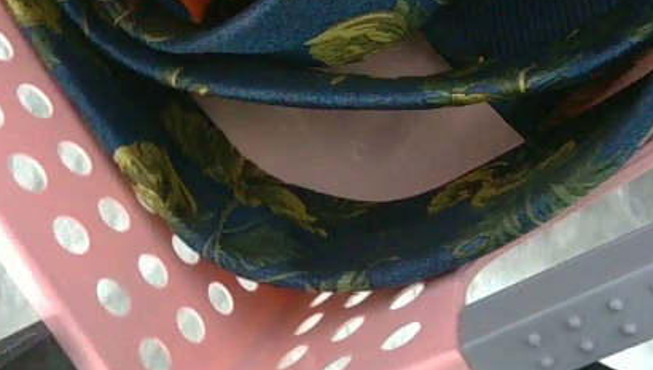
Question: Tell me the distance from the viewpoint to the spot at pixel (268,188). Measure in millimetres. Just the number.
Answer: 179

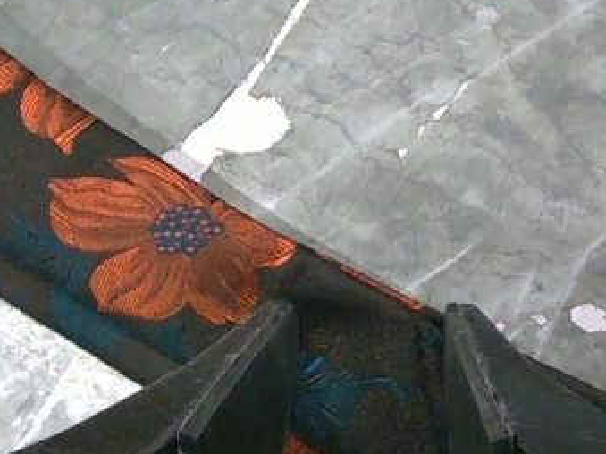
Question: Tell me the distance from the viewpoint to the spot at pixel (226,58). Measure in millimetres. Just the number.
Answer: 161

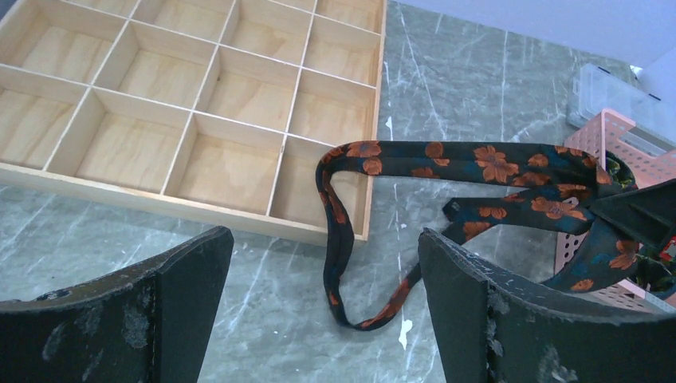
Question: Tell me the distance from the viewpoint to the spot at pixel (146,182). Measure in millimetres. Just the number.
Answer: 394

